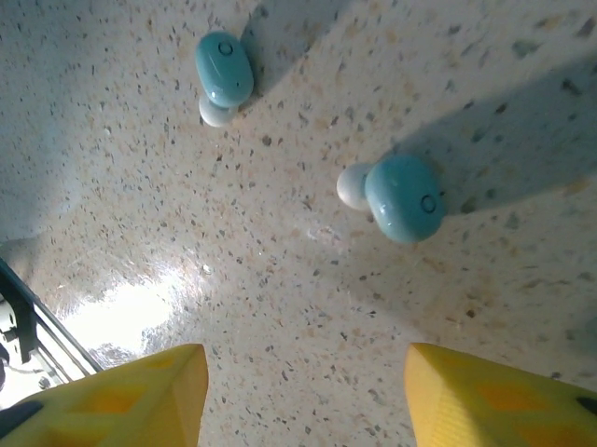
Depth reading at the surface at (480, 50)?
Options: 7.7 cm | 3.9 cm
7.7 cm
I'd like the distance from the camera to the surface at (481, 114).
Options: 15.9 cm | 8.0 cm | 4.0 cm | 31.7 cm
8.0 cm
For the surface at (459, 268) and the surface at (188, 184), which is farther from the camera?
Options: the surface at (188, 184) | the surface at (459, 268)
the surface at (188, 184)
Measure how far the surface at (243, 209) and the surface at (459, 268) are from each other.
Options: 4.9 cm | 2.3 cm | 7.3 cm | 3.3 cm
7.3 cm
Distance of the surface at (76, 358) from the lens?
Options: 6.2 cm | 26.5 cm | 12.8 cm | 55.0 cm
26.5 cm
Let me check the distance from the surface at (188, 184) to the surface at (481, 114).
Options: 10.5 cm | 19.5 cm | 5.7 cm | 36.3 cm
10.5 cm
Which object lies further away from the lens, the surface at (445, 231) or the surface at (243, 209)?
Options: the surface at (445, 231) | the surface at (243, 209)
the surface at (243, 209)
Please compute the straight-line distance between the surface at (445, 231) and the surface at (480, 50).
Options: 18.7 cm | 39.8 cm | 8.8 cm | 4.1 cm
4.1 cm
